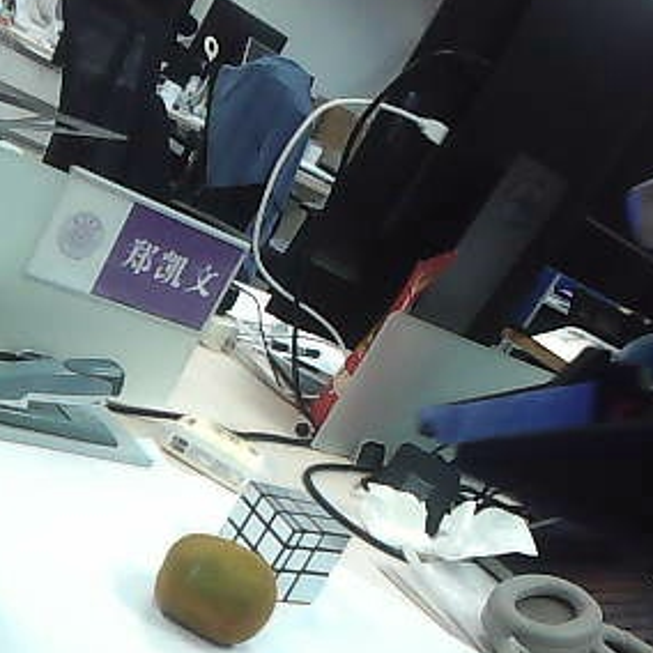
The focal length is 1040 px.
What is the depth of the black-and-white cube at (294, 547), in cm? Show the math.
Real size ≈ 8.0 cm
Edges: (239, 497), (326, 576)
Size in pixels = √((326 - 239)² + (576 - 497)²) = 118 px
Distance from the camera = focal length · real size / size in pixels = 1040 · 8.0 / 118 = 70.5 cm
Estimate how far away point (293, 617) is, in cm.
69.5
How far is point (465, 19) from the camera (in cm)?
110.9
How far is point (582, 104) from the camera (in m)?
1.167
